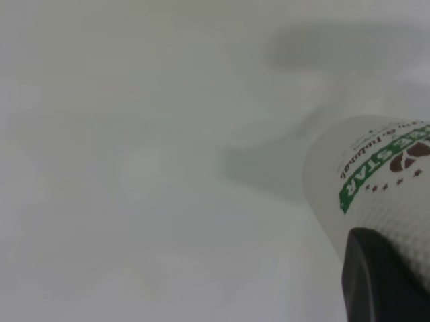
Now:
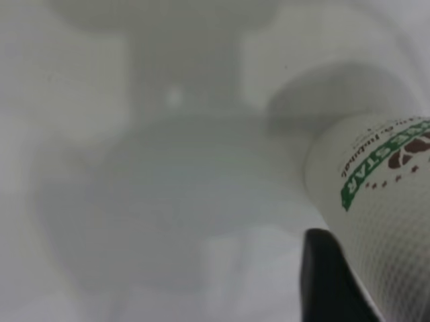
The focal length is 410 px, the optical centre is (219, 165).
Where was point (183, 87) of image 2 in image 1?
[275, 135]
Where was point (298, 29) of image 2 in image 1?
[360, 96]
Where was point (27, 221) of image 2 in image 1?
[176, 216]
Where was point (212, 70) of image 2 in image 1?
[295, 124]
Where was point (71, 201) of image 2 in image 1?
[201, 206]
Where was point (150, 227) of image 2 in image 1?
[250, 230]
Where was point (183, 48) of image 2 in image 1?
[276, 110]
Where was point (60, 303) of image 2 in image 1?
[191, 274]
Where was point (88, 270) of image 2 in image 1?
[209, 255]
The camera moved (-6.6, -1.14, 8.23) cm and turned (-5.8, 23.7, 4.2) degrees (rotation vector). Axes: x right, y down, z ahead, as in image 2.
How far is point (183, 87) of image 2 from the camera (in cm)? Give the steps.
In image 1: (275, 135)
Lens distortion: small
With the camera's turn undone = (275, 135) rotated by (5.8, -23.7, -4.2) degrees = (98, 93)
Shift in x = 98 − 183 = -85 px
Pixels from centre = 98 − 219 = -121 px
Depth = (focal length × move right − pixels from centre × move ahead) / shift = (410 × (-6.6) − (-121) × 8.23) / (-85) = (-2706 − (-995.83)) / (-85) = -1710.17 / (-85) = 20.1 cm
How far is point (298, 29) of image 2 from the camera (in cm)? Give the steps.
In image 1: (360, 96)
Lens distortion: small
With the camera's turn undone = (360, 96) rotated by (5.8, -23.7, -4.2) degrees = (180, 53)
Shift in x = 180 − 298 = -118 px
Pixels from centre = 180 − 219 = -39 px
Depth = (focal length × move right − pixels from centre × move ahead) / shift = (410 × (-6.6) − (-39) × 8.23) / (-118) = (-2706 − (-320.97)) / (-118) = -2385.03 / (-118) = 20.2 cm
